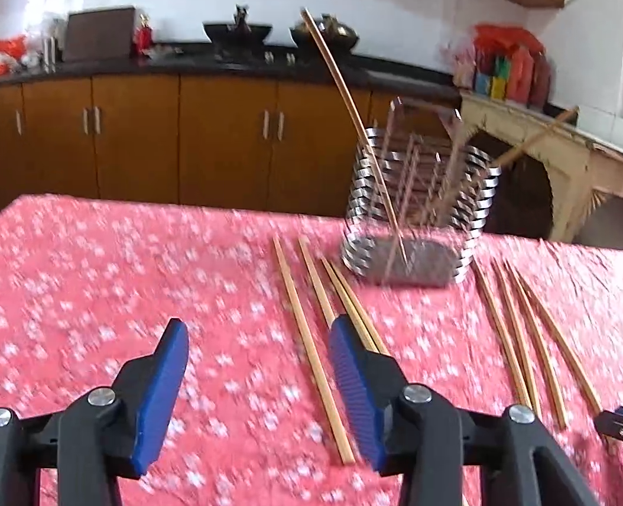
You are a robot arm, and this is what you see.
[request] Let me know the depth of the surface at (245,366). Measure in feet. Leave out the unit.
[reply] 0.8
[request] Give me the range from the camera to the surface at (278,106). Measure in feet. Leave out the unit.
[reply] 4.2
[request] which one closer to camera, the surface at (511,306) or the surface at (420,71)?
[reply] surface at (511,306)
[request] Quick one: depth of the surface at (275,23) (feet)? Leave out the unit.
[reply] 5.1
